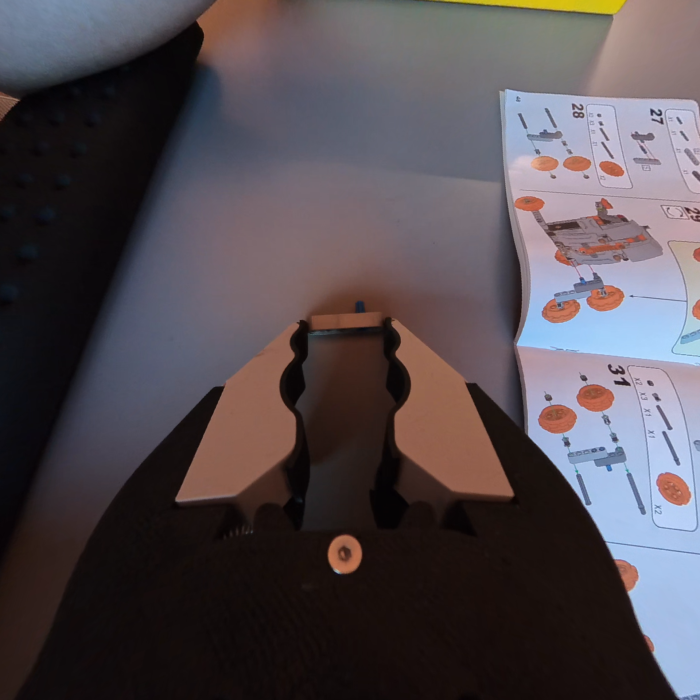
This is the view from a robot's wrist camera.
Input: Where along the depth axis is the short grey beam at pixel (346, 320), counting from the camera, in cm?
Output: 14.8 centimetres
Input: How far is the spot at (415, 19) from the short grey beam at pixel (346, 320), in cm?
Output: 25.4 centimetres
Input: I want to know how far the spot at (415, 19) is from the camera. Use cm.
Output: 22.4 centimetres
